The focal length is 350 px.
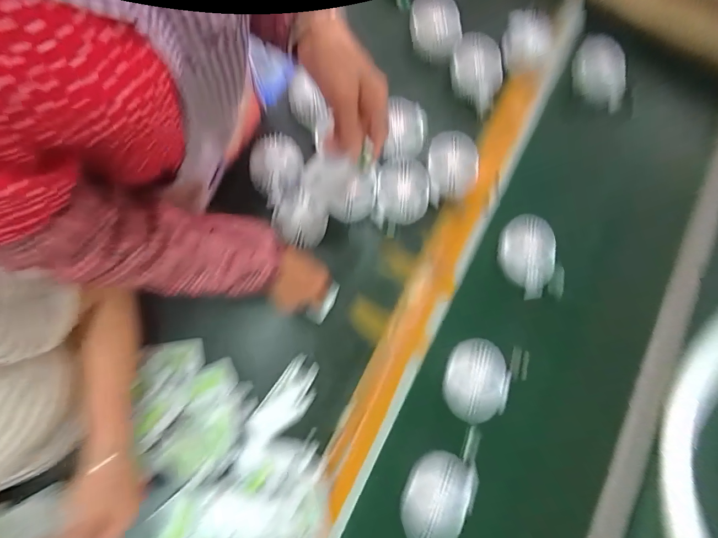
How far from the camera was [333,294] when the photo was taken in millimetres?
564

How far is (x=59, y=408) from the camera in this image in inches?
15.52

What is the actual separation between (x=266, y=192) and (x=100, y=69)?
0.38 metres

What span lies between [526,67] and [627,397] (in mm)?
652

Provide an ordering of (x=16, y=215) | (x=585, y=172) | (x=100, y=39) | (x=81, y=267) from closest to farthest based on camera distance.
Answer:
1. (x=100, y=39)
2. (x=16, y=215)
3. (x=81, y=267)
4. (x=585, y=172)

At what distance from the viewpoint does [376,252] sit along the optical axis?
599 millimetres

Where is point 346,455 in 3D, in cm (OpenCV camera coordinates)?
(-2.0, 28.0, 52.4)

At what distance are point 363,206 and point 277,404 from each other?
34.7cm

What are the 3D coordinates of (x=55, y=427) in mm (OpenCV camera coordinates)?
(-346, 181, 398)

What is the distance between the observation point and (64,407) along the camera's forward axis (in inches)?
15.81

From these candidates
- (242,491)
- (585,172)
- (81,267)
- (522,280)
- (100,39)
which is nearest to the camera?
(100,39)

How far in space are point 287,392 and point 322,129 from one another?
43.2cm

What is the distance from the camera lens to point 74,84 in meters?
0.18

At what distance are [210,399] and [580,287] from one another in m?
0.89

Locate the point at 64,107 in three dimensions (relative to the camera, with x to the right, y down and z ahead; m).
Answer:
(-0.153, -0.084, 0.181)

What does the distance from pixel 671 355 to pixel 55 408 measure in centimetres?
109.9

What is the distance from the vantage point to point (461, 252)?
598 mm

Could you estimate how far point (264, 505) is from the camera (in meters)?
0.48

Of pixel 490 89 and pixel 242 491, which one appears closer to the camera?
pixel 242 491

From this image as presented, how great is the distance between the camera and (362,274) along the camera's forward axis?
0.60m

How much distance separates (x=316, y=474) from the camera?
20.12 inches

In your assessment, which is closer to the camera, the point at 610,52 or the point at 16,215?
the point at 16,215

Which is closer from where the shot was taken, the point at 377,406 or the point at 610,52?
the point at 377,406
